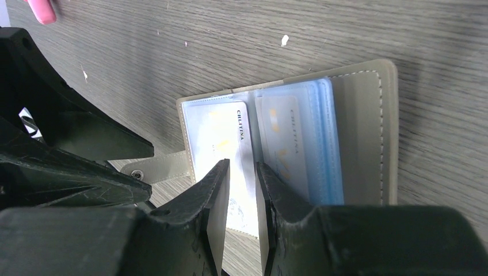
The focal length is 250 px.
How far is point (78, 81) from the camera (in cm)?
31.8
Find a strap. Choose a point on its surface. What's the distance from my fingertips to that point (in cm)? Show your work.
Where the fingertips would meet: at (240, 167), depth ≈ 14.9 cm
Strap: at (155, 169), depth ≈ 19.2 cm
Forward = object depth - fingertip depth = 19.2 - 14.9 = 4.3 cm
Right of the fingertips ≈ -6.7 cm
Down from the fingertips ≈ 0.7 cm
Distance = √(forward² + right² + down²) = √(4.3² + (-6.7)² + 0.7²) = 8.0 cm
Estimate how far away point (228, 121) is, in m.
0.153
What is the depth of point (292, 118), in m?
0.115
